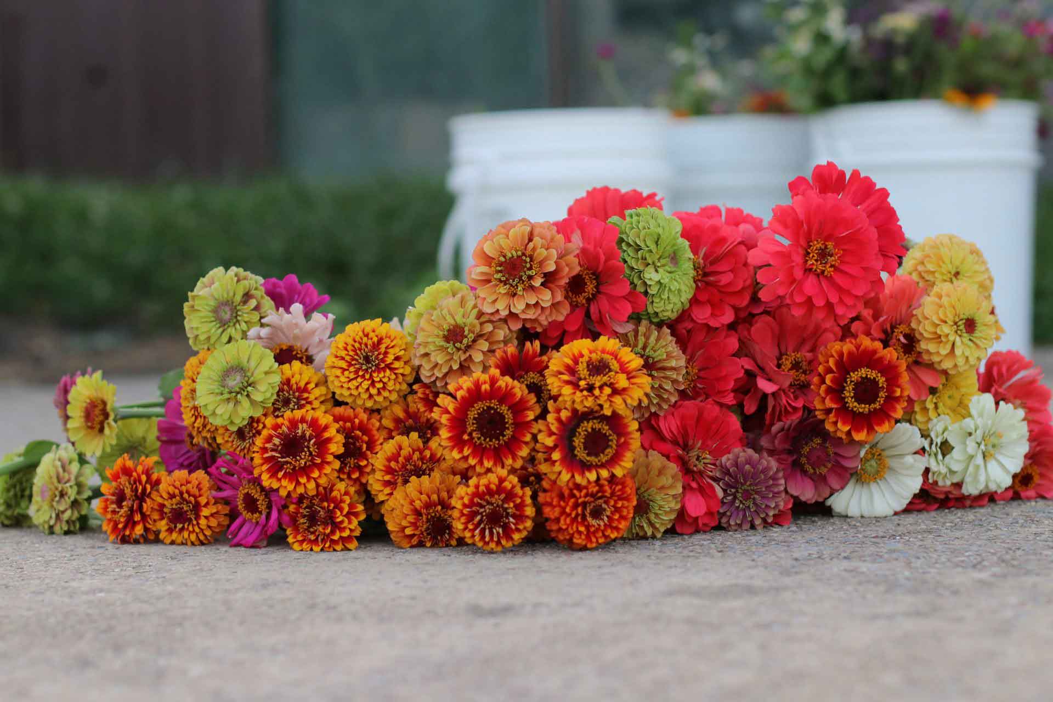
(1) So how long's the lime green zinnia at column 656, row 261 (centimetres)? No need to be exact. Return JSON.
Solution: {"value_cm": 8}
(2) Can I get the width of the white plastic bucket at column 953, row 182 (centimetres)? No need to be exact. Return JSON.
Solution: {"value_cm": 29}
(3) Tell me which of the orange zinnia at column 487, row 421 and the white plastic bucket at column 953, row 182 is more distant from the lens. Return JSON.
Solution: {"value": "white plastic bucket"}
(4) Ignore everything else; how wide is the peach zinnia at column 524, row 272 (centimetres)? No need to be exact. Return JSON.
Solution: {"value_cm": 7}
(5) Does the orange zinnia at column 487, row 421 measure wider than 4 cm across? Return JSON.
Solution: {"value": true}
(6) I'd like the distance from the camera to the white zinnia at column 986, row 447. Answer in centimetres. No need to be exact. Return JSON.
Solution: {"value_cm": 133}
